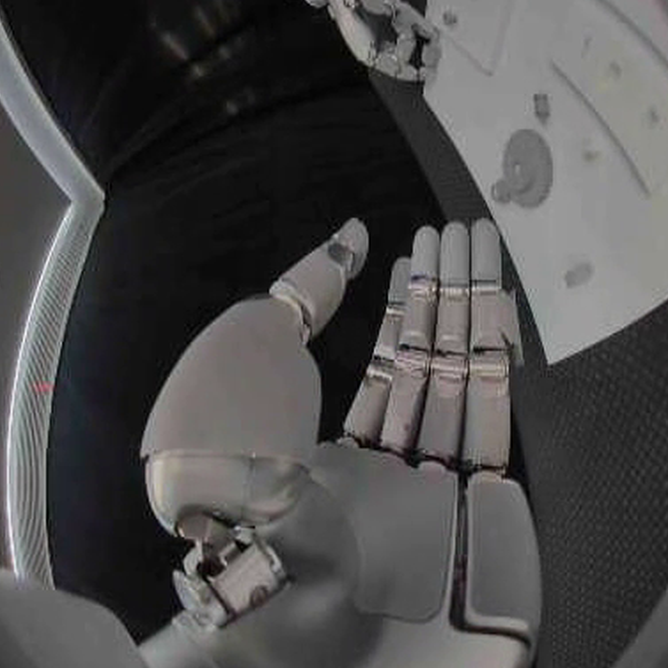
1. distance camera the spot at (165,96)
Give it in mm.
Approximately 936 millimeters.
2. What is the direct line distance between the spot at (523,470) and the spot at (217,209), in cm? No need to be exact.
Approximately 127 centimeters.
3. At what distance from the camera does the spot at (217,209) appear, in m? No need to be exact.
Approximately 1.01 meters.
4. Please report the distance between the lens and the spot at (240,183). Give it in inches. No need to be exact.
Approximately 42 inches.
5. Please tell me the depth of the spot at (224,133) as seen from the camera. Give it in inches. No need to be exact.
Approximately 51 inches.
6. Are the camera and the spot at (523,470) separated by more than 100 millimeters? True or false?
True.
